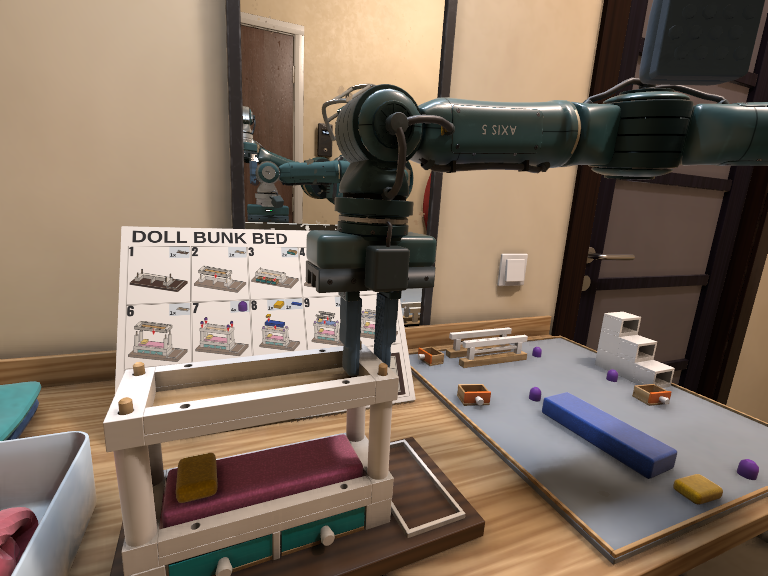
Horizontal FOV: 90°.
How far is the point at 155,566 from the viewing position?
0.937 feet

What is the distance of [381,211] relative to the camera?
0.312m

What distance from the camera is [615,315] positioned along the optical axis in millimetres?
784

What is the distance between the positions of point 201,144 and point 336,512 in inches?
24.11

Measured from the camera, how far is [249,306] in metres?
0.588

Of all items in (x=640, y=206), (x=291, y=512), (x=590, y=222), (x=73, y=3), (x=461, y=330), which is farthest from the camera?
(x=640, y=206)

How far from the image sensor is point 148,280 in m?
0.549

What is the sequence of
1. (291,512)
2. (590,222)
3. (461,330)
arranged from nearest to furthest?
1. (291,512)
2. (461,330)
3. (590,222)

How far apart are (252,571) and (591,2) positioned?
4.003 ft

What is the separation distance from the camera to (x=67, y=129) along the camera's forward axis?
593mm

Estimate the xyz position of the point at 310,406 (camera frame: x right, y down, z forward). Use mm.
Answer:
(-59, 94, 309)

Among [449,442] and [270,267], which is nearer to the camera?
[449,442]

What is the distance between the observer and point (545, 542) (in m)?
0.385

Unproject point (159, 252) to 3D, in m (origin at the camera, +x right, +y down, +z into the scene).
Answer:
(-0.328, -0.052, 0.565)

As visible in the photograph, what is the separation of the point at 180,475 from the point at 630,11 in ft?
4.520

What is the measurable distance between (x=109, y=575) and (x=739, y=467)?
70.4 cm

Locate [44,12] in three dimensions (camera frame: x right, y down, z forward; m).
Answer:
(-0.486, -0.394, 0.554)

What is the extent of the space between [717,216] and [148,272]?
5.741 ft

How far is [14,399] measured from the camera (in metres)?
0.513

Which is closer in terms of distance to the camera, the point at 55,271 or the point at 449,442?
the point at 449,442

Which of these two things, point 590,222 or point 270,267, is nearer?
point 270,267

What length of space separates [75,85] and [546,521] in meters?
0.863

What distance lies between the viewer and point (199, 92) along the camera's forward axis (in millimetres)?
647
